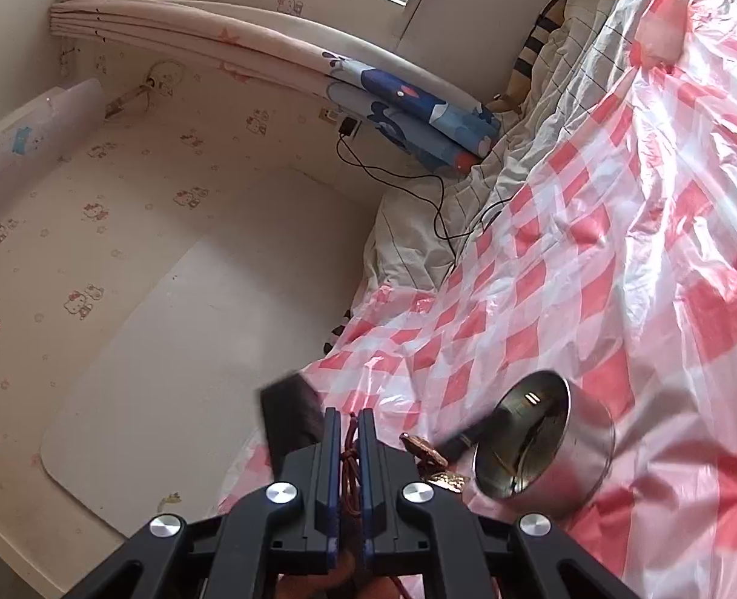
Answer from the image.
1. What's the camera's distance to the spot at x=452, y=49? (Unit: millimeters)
Approximately 868 millimeters.
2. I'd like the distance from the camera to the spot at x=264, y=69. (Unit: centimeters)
Approximately 92.7 centimeters.
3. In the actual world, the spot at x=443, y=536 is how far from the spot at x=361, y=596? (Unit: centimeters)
Approximately 17.0 centimeters.
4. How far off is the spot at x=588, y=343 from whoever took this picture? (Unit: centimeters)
Approximately 26.4 centimeters.
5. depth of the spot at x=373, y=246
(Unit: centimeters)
Approximately 103.7 centimeters.
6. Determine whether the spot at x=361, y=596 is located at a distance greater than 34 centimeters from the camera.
No.
